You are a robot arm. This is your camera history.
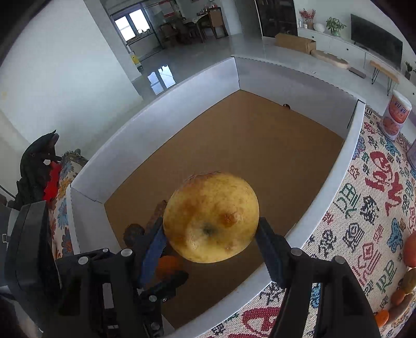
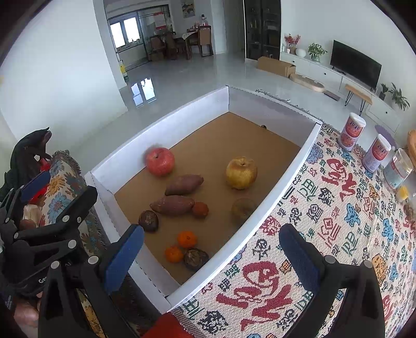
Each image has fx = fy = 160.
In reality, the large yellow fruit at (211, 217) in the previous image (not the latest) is 6.9 cm wide.
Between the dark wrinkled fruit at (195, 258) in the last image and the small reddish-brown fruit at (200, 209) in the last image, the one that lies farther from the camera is the small reddish-brown fruit.
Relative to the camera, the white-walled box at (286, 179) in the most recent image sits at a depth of 22.8 cm.
